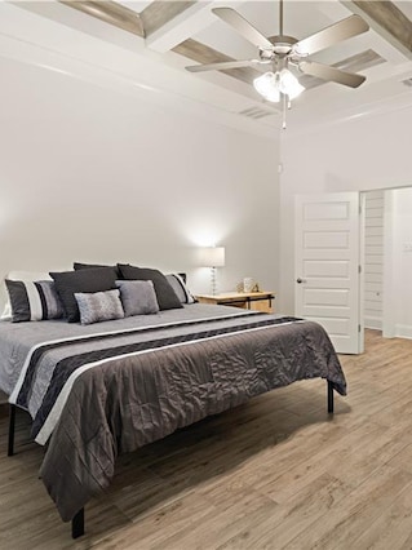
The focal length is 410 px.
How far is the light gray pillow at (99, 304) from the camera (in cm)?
320.1
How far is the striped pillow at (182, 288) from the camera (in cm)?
429.7
